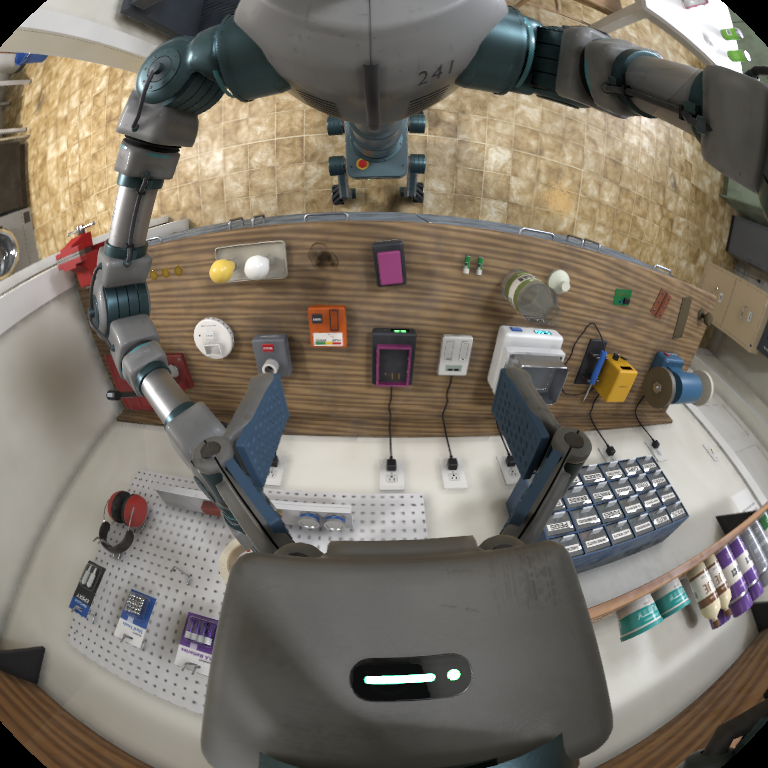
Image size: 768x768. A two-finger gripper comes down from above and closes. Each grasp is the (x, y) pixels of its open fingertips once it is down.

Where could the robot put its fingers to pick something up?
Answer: [[370, 264], [407, 261]]

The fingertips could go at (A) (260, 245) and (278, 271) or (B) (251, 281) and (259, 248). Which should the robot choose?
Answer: B

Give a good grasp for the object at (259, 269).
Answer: [[249, 253], [267, 279]]

